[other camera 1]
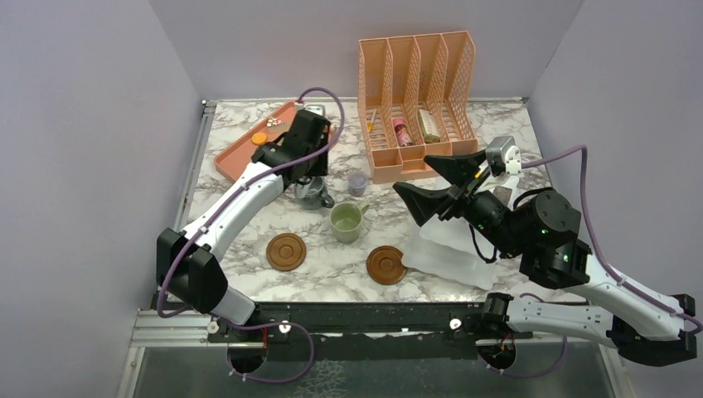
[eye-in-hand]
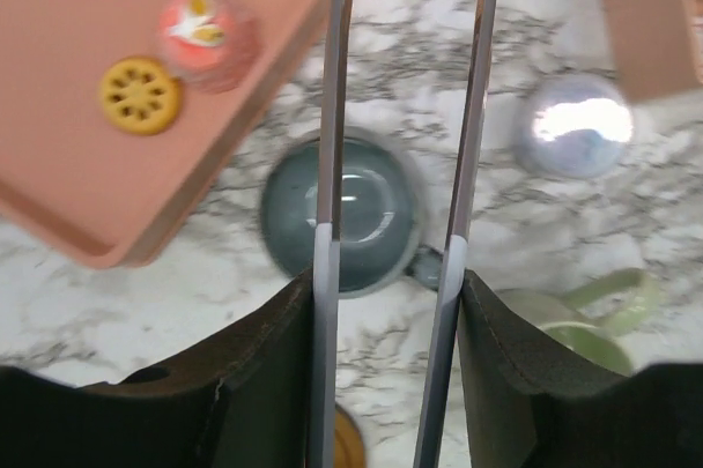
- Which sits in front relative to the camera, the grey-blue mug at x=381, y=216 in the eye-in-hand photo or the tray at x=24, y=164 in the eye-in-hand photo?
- the grey-blue mug
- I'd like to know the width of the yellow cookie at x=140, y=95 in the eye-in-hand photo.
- 46 millimeters
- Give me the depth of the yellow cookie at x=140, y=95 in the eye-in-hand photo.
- 289 millimeters
